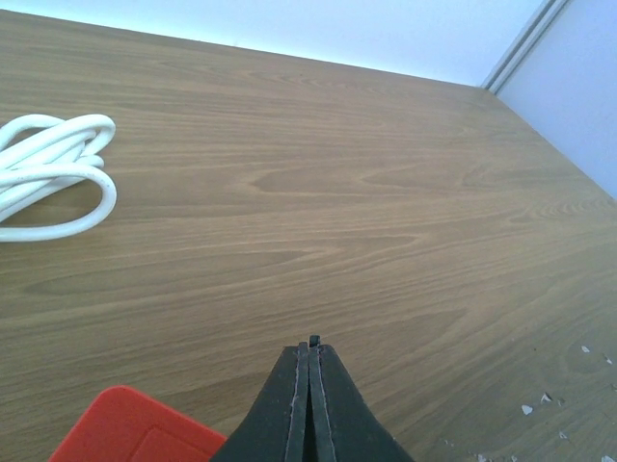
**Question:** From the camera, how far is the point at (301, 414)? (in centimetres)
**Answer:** 6.4 centimetres

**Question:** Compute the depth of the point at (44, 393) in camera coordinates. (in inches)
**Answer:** 6.2 inches

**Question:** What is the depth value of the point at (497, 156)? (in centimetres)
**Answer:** 50.1 centimetres

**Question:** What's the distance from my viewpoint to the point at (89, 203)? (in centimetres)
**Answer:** 22.6 centimetres

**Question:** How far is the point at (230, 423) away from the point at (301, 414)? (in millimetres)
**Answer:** 130 millimetres

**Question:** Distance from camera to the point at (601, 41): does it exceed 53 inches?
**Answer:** no

